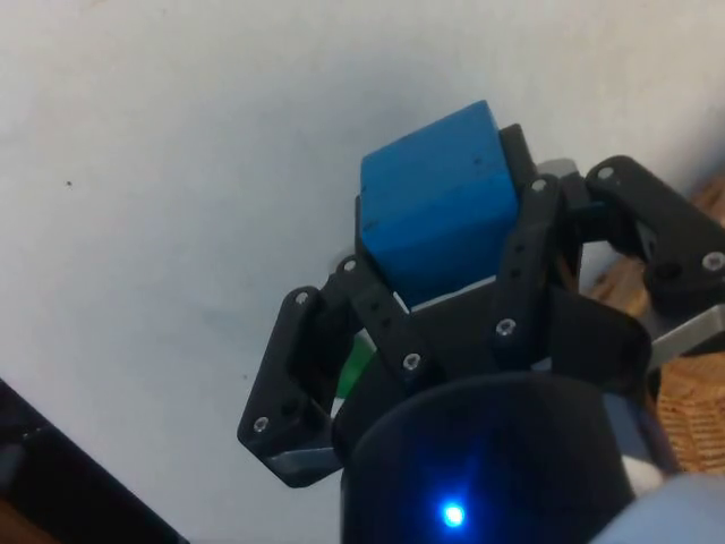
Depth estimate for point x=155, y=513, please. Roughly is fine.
Around 65 centimeters
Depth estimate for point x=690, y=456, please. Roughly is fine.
Around 46 centimeters
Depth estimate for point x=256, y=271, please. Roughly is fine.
Around 43 centimeters
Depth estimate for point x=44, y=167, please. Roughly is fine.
Around 39 centimeters
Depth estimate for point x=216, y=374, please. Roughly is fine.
Around 50 centimeters
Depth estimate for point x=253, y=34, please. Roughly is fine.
Around 33 centimeters
